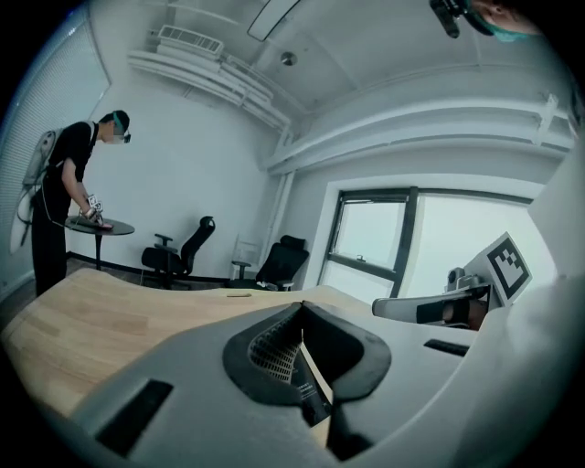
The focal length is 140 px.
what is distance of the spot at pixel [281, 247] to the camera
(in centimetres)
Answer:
178.2cm from the camera.
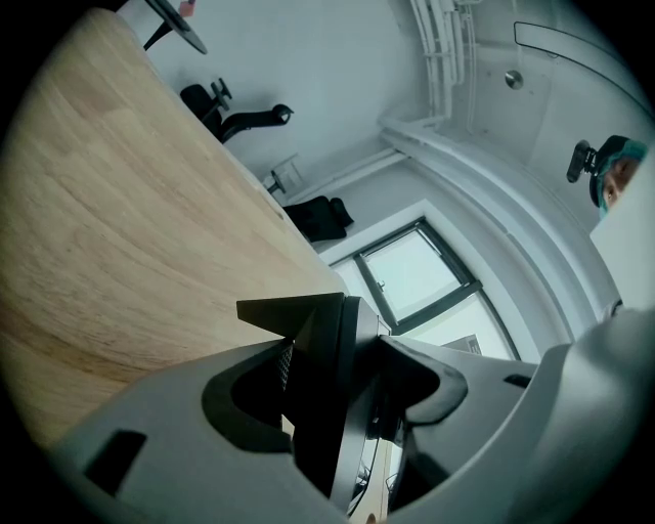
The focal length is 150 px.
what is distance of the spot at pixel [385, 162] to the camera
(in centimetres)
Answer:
159.9cm from the camera.
